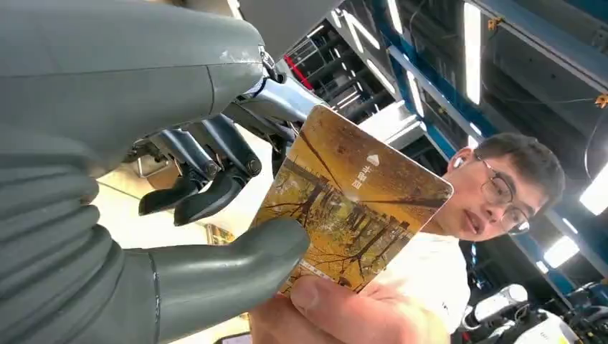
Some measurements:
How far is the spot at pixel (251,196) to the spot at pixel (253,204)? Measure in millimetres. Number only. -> 20
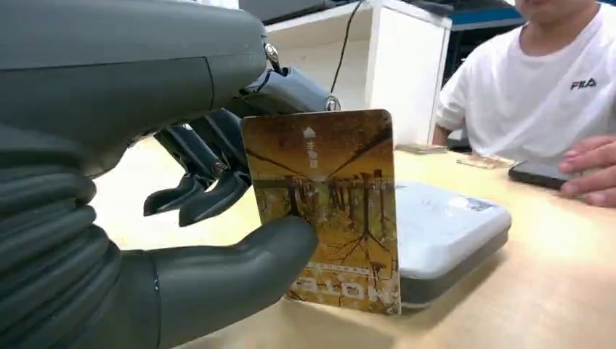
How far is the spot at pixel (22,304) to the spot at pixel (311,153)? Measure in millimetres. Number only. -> 98
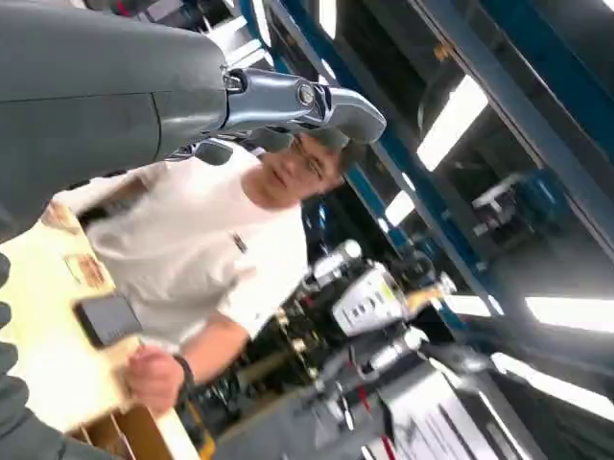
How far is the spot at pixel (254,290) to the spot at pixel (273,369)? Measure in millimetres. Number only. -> 1488
